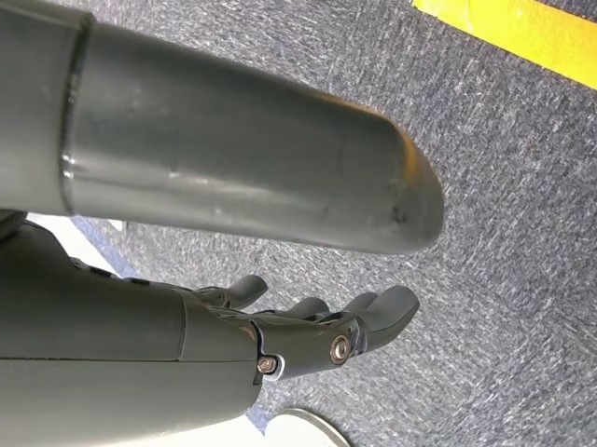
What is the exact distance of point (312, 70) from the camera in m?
0.809

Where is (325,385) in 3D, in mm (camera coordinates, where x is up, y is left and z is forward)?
(-410, -68, 1008)

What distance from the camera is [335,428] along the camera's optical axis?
1025 mm

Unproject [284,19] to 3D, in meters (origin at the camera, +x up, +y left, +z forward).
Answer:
(0.417, 0.029, 0.821)

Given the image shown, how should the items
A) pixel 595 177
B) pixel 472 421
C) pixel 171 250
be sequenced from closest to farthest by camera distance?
pixel 595 177 < pixel 472 421 < pixel 171 250

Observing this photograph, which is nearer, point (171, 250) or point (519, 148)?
point (519, 148)

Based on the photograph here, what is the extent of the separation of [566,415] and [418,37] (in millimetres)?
697

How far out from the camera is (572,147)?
576mm

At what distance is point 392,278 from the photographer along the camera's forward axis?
816mm

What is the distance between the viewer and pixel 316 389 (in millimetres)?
1032

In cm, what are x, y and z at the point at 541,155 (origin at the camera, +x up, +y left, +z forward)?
(10.3, -37.0, 60.2)

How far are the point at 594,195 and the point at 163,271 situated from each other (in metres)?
1.166

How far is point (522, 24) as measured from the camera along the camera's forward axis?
57.6 centimetres

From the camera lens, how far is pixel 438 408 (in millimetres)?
825

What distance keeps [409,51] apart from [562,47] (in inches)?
8.99

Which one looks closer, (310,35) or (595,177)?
(595,177)

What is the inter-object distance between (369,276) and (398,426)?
1.191ft

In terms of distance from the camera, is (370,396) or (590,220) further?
(370,396)

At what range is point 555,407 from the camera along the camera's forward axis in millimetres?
683

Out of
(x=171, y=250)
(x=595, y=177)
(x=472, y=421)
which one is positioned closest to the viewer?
(x=595, y=177)

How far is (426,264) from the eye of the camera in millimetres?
762

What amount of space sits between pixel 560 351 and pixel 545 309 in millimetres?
76

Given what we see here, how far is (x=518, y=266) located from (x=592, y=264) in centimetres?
10.4
